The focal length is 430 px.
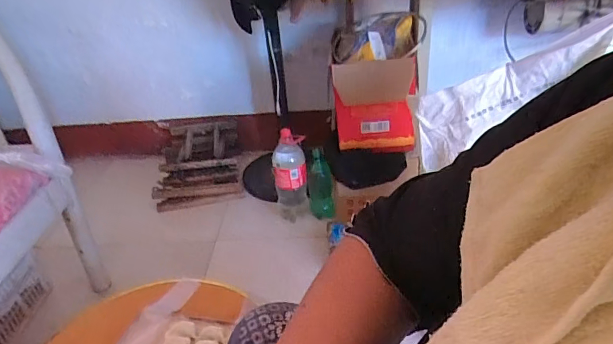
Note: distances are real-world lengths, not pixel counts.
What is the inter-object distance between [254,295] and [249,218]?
261 millimetres

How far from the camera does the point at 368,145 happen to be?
130.3cm

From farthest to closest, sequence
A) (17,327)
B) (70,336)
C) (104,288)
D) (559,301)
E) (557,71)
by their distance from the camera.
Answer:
(104,288)
(17,327)
(70,336)
(557,71)
(559,301)

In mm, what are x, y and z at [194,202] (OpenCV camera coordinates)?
(-414, 114, 1594)

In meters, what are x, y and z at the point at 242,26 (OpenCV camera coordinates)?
(-0.226, -0.513, 1.515)

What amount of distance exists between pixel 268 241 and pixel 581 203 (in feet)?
4.105

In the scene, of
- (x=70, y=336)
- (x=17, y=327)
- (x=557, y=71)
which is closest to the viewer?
(x=557, y=71)

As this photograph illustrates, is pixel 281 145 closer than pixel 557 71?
No

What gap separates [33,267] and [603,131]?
136.3cm

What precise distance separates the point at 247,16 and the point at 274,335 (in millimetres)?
1154

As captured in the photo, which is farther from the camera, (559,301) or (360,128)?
(360,128)

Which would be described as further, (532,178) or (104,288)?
(104,288)

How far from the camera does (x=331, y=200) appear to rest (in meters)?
1.419

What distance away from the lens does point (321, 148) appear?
1.330 metres

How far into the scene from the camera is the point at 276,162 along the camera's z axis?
54.37 inches

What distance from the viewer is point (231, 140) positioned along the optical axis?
1.890 meters

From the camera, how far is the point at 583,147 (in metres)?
0.205

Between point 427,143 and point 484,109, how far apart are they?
4.81 inches

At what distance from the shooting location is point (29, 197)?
0.926 m

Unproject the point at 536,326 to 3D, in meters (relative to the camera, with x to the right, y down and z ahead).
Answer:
(0.102, 0.069, 0.190)

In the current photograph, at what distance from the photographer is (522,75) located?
2.442 ft

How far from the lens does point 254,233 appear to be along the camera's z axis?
1.444m

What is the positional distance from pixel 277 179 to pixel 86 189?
67.1 cm
